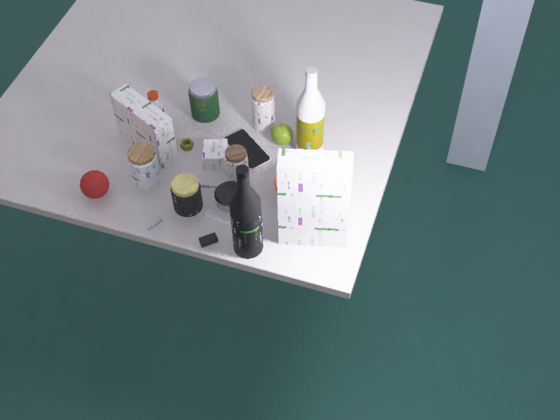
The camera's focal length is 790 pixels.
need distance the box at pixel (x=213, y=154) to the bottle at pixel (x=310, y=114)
0.29 m
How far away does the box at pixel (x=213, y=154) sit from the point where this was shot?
2.15 m
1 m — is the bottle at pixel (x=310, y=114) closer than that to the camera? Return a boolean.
false
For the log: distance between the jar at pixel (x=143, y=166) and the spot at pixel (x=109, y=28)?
0.72 m
